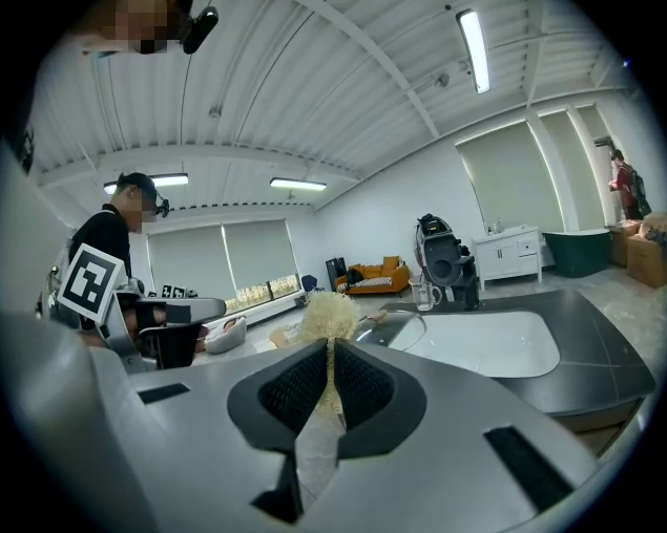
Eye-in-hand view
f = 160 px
Which would the camera see as farther away: the point at <348, 178> or the point at <320, 166>? -> the point at <348, 178>
What's the distance from my viewpoint to the point at <225, 331> (meters)? No need to be exact. -> 2.4 m
between the point at <412, 168> and the point at <225, 130> which is further from camera -> the point at <412, 168>
Using depth, how far is the point at <412, 168> from the point at <263, 122> (meters)? No need to be exact. -> 2.7 m
Looking at this photo, is the point at <263, 122> or the point at <322, 197> farther from where the picture was taken? -> the point at <322, 197>
So how far is the point at <225, 331> from the point at <322, 197> (meters)? No need to be exact. -> 4.0 m
